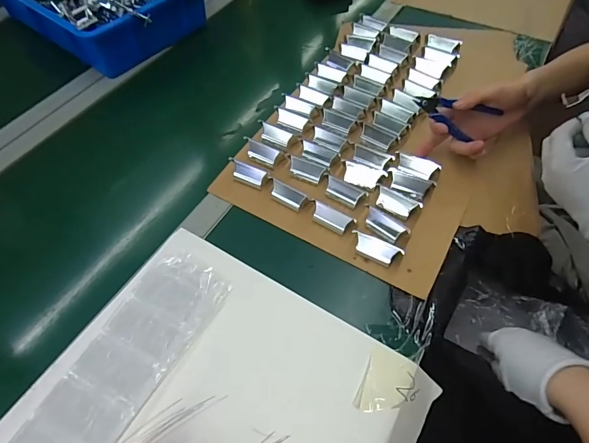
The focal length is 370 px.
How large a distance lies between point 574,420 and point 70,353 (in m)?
0.519

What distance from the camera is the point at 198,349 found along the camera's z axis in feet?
1.324

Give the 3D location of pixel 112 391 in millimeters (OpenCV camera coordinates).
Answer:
(-182, 170, 371)

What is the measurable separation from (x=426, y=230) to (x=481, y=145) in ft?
0.475

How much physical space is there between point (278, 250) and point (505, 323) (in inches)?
15.58

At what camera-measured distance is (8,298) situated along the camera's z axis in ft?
2.162

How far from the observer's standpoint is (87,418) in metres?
0.358

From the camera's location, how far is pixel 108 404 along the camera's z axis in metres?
0.366

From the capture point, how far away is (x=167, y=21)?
717 millimetres

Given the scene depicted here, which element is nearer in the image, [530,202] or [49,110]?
[530,202]

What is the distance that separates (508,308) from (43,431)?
647 mm

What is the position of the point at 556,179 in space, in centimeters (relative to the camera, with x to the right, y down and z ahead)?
(31.8, -5.1, 45.0)

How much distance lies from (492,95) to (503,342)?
12.53 inches

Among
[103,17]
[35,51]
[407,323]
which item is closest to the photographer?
[407,323]

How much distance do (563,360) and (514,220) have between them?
0.187m

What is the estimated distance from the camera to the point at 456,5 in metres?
0.825

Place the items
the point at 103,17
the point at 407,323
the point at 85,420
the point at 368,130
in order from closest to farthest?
the point at 85,420 < the point at 407,323 < the point at 368,130 < the point at 103,17

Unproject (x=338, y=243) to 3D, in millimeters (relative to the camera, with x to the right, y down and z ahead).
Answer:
(57, 28, 479)

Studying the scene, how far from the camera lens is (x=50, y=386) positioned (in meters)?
0.377

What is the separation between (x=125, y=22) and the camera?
0.659 metres

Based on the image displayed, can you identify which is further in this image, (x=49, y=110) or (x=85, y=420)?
(x=49, y=110)

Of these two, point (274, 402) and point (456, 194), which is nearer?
point (274, 402)

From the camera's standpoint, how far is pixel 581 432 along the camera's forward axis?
1.167 ft
